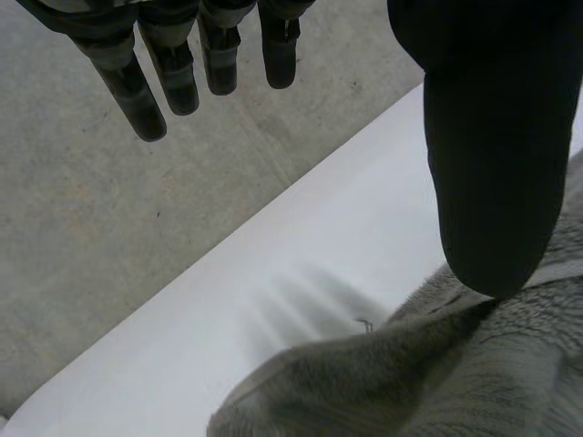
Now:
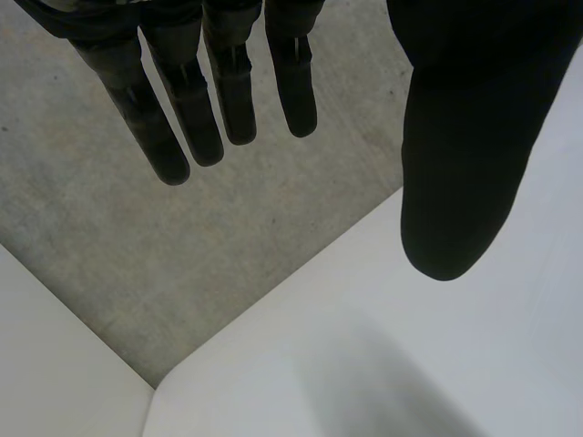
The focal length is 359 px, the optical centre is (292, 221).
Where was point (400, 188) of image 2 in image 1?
[301, 179]
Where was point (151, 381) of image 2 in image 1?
[5, 408]
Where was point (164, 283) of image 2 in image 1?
[21, 290]
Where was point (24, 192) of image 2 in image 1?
out of view
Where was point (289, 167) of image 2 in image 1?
[174, 154]
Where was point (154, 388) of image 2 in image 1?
[7, 417]
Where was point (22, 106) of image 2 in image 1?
out of view
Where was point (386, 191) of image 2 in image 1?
[284, 183]
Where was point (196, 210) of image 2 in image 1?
[61, 202]
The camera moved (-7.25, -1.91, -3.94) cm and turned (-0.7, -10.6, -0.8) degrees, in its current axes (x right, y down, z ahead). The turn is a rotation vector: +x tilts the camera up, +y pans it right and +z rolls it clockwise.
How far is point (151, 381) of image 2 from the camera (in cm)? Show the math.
In image 1: (5, 408)
Lens distortion: small
Without the rotation = (5, 408) rotated by (0.7, 10.6, 0.8) degrees = (100, 378)
Parallax in x = 100 - 151 = -51 px
Pixels from centre = 100 - 292 = -192 px
Depth = (focal length × move right - pixels from centre × move ahead) / parallax = (359 × (-7.25) - (-192) × (-3.94)) / (-51) = (-2602.75 - 756.48) / (-51) = -3359.23 / (-51) = 65.9 cm
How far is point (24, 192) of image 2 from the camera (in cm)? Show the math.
In image 1: out of view, so can't triangulate
Estimated depth ≈ 55.7 cm
